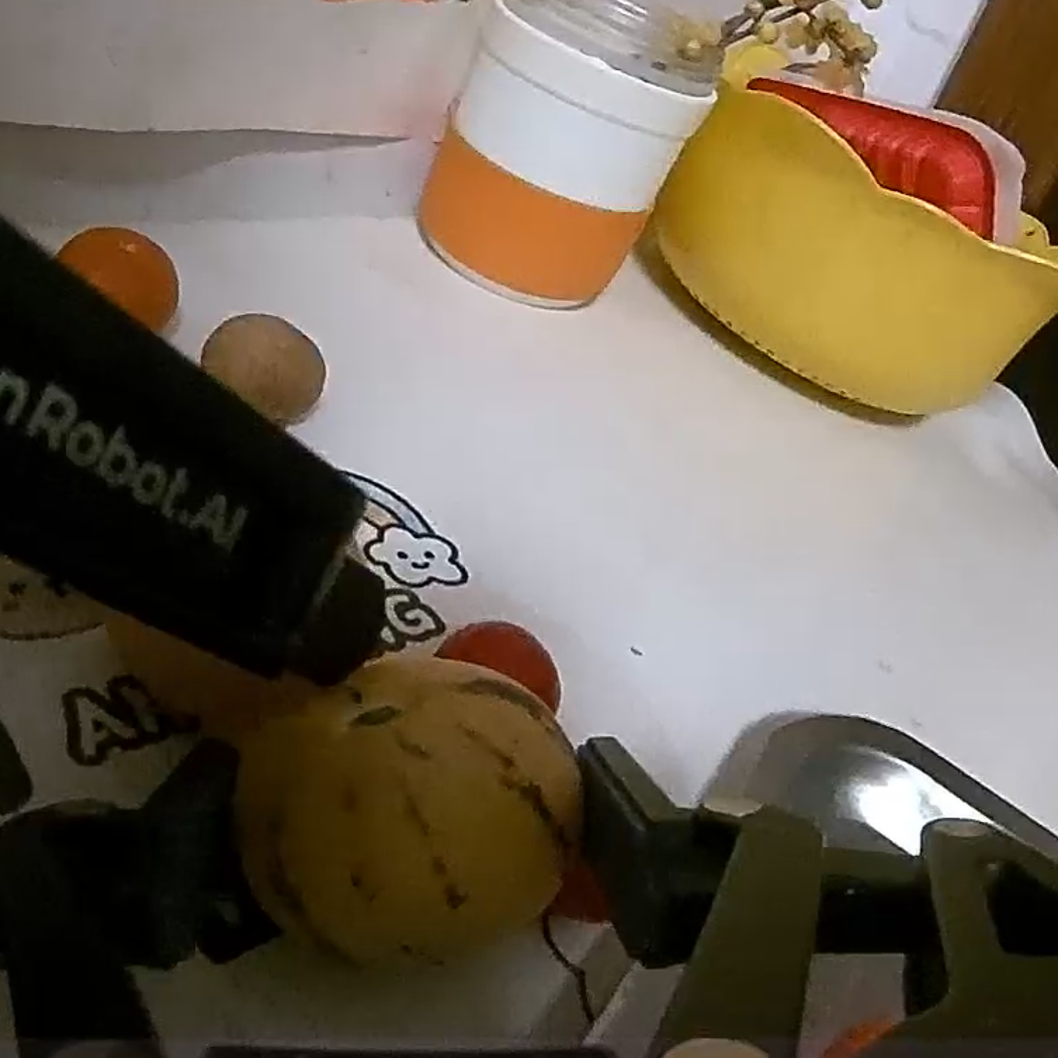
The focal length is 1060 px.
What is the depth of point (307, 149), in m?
0.34
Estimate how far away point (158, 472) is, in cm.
7.5
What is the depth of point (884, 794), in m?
0.22
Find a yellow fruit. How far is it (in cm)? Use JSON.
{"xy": [409, 815], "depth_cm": 11.7}
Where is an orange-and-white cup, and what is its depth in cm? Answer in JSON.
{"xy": [580, 97], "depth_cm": 31.3}
